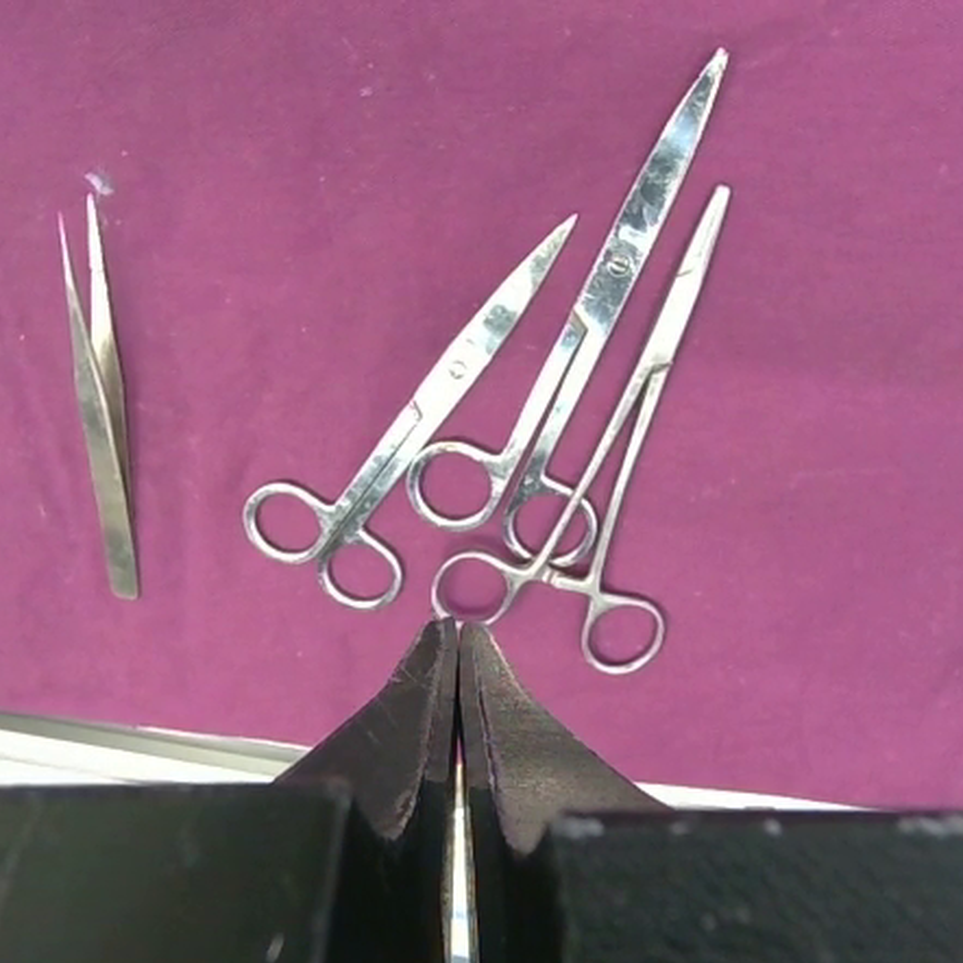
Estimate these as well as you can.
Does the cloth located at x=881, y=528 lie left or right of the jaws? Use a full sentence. In this image, the cloth located at x=881, y=528 sits on the gripper's right.
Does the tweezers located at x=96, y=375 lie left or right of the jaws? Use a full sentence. In this image, the tweezers located at x=96, y=375 sits on the gripper's left.
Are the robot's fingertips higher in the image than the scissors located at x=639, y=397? No.
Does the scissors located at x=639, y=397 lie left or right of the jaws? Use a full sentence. In this image, the scissors located at x=639, y=397 sits on the gripper's right.
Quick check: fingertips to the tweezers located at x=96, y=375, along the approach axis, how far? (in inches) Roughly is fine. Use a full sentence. Moving straight along its axis, the tool tip reaches the level of the tweezers located at x=96, y=375 after 4 inches.
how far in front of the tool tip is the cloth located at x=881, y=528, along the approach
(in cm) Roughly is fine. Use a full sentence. Counting only the direction the gripper points, the cloth located at x=881, y=528 is ahead of the jaw tips by 6 centimeters.
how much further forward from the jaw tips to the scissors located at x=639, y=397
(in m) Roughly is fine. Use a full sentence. Measured along the approach axis, the fingertips are short of the scissors located at x=639, y=397 by 0.09 meters.
